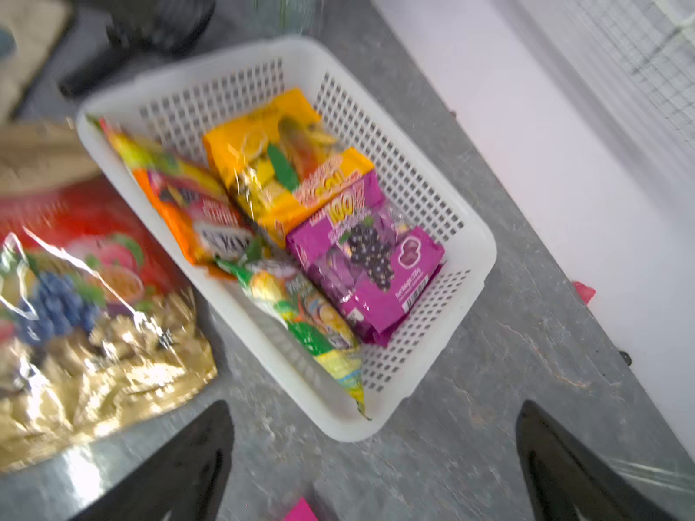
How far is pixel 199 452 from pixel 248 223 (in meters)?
0.250

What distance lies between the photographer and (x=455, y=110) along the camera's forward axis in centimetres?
54.0

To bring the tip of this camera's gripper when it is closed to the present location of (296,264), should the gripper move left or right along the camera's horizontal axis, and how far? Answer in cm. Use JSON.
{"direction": "left", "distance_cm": 5.8}

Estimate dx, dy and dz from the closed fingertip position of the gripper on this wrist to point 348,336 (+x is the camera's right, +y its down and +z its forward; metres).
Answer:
(-0.007, 0.012, 0.158)

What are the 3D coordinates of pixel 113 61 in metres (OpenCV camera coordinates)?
(-0.283, -0.227, 0.375)

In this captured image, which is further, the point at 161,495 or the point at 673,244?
the point at 673,244

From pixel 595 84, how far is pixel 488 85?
0.523 ft

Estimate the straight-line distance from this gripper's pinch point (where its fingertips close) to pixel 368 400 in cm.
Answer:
16.1

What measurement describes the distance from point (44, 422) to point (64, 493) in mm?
54

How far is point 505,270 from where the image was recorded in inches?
17.54

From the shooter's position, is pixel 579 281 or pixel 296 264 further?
pixel 579 281

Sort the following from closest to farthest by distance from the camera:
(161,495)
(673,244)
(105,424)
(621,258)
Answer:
(161,495), (105,424), (673,244), (621,258)

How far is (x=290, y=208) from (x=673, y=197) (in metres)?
0.475

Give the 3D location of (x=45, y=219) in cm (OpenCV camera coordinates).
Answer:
(-25.3, -3.2, 26.7)

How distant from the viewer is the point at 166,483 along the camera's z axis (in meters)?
0.071

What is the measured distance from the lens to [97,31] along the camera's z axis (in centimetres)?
38.7

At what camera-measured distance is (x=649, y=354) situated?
40.8 cm

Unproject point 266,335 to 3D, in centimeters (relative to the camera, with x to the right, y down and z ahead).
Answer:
(-6.0, 5.3, 22.9)

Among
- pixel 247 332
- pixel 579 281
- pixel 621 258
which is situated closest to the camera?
pixel 247 332

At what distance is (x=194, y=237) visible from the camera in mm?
227

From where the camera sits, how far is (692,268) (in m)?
0.341

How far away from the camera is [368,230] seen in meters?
0.320

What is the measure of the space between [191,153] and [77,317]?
0.173 metres

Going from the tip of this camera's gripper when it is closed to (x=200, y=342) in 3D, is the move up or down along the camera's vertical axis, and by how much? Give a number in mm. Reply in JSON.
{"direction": "down", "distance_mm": 24}

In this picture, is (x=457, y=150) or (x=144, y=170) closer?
(x=144, y=170)

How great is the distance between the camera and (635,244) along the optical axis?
382mm

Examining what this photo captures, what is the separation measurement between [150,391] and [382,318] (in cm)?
21.4
